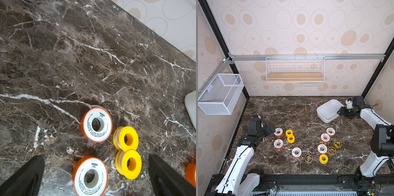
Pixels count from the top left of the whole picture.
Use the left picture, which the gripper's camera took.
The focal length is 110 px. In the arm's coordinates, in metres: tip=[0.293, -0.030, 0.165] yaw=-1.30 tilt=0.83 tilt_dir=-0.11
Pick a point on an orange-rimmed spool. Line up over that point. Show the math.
Orange-rimmed spool: pixel (90, 176)
Where the gripper would land: (67, 143)
Error right in the image ≈ 0.055 m
Error up in the image ≈ -0.066 m
Image right, in the arm's axes = (cos(yaw), sin(yaw)) = (cos(-1.30), sin(-1.30)) = (0.267, -0.964)
Image up, in the arm's axes = (-sin(yaw), cos(yaw)) = (0.964, 0.267)
Move = error right × image right + error up × image up = 0.055 × (0.267, -0.964) + (-0.066) × (0.964, 0.267) = (-0.049, -0.071) m
Goal = tip + move = (0.293, -0.030) + (-0.049, -0.071) = (0.244, -0.101) m
Length of the move = √((-0.049)² + (-0.071)²) = 0.086 m
Lined up to begin with (within 0.02 m)? 0.086 ≥ 0.02, so no
